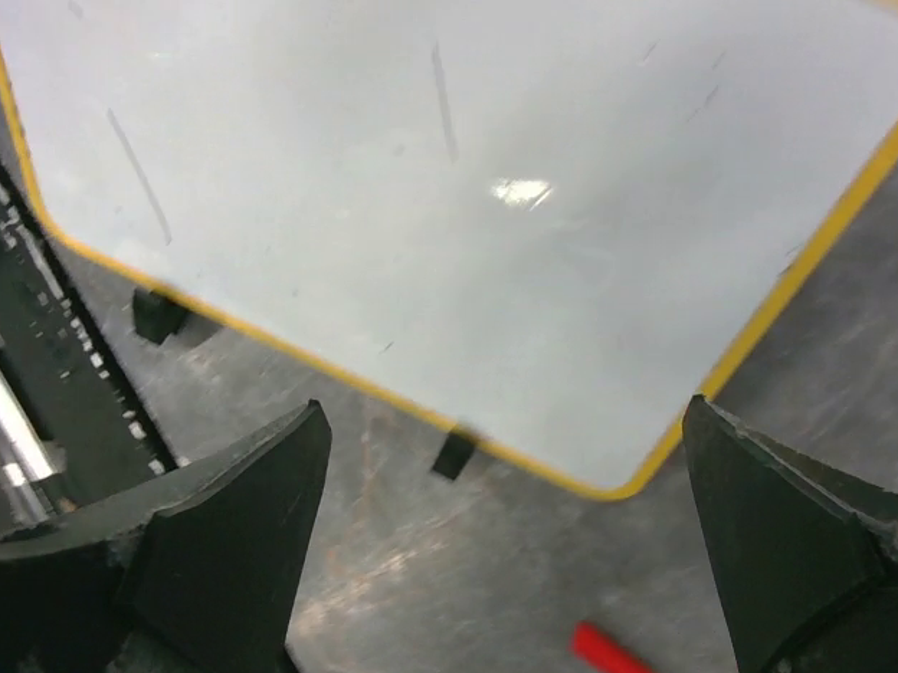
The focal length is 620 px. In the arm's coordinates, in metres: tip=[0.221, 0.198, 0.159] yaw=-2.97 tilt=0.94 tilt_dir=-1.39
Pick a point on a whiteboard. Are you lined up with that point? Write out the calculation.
Whiteboard: at (492, 196)
Going straight down, the gripper lands at: (516, 400)
Gap right in the image ≈ -0.006 m
Gap up in the image ≈ 0.067 m
Image right, in the arm's axes = (cos(yaw), sin(yaw)) = (cos(-2.97), sin(-2.97)) = (-0.985, -0.171)
Image up, in the arm's axes = (-sin(yaw), cos(yaw)) = (0.171, -0.985)
Move = gap right × image right + gap up × image up = -0.006 × (-0.985, -0.171) + 0.067 × (0.171, -0.985) = (0.017, -0.065) m
Target = tip + move = (0.221, 0.198) + (0.017, -0.065) = (0.238, 0.133) m
Length of the move = √(0.017² + (-0.065)²) = 0.067 m
Lined up (within 0.02 m)? 0.067 ≥ 0.02, so no
